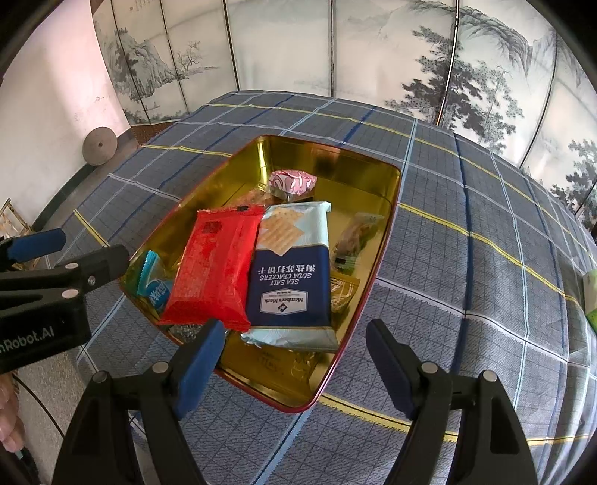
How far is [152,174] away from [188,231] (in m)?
0.21

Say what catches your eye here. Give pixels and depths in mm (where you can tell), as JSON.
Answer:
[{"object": "teal sachet", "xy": [155, 285], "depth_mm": 161}, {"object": "gold tin", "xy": [384, 239]}, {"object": "pink wrapped sweet", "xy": [293, 182], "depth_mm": 211}, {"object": "blue checked tablecloth", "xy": [466, 284], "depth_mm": 183}, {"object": "blue-and-silver soda cracker pack", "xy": [291, 272], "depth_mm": 151}, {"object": "red packet", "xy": [218, 265], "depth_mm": 147}]

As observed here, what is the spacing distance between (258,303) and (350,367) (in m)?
0.08

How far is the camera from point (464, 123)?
0.63 m

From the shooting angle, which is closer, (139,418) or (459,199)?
(139,418)

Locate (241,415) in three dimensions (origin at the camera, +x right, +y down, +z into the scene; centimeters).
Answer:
(-3.9, 11.5, 13.6)

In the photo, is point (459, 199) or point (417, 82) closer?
point (459, 199)

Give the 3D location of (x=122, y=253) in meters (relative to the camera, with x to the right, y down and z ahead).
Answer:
(-0.098, -0.002, 0.104)

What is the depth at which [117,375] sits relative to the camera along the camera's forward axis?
0.14 meters

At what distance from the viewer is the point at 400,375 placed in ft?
0.23

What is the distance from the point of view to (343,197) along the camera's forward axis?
25.3cm

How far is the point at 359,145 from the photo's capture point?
1.065 ft

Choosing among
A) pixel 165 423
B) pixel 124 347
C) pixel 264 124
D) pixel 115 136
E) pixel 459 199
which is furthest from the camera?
pixel 115 136

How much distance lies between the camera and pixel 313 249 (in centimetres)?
15.9

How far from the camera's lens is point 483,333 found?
6.02 inches

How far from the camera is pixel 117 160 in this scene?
5.773 ft

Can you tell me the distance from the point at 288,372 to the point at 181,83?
1.63m

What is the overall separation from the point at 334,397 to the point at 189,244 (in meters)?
0.16
